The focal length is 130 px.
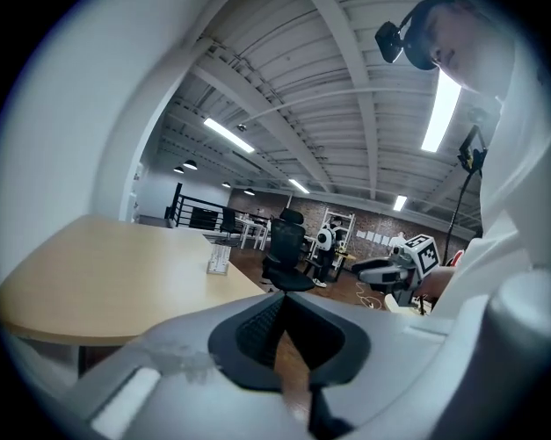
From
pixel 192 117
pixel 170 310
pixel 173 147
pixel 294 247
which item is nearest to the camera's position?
pixel 170 310

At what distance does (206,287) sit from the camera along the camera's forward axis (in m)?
0.480

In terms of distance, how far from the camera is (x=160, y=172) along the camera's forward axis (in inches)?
155.42

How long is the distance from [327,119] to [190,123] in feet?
11.233

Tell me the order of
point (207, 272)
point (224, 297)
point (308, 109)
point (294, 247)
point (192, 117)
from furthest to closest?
point (192, 117), point (308, 109), point (294, 247), point (207, 272), point (224, 297)

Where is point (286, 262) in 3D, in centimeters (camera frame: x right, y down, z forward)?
(13.2, 53.4, 162.6)

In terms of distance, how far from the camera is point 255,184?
535.4 centimetres

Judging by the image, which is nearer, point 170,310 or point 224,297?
point 170,310

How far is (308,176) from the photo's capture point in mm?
4841

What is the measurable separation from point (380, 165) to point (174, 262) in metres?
4.161

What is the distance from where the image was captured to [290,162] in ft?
13.691

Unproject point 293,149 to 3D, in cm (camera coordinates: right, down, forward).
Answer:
(38.9, -159.2, 279.1)

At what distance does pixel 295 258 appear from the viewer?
5.584 ft

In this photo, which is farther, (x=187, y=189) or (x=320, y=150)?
(x=187, y=189)

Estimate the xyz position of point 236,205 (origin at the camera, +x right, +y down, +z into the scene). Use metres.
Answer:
(-1.553, -0.568, 5.224)

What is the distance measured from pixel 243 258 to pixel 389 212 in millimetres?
5335

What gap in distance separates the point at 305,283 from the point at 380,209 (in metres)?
4.876

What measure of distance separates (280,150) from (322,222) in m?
3.101

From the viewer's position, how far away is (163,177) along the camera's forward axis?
13.257 feet

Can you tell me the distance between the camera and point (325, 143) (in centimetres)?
282.0

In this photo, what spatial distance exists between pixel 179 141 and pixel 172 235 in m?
4.823

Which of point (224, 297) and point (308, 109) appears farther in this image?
point (308, 109)

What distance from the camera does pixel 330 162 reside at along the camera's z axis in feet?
11.774
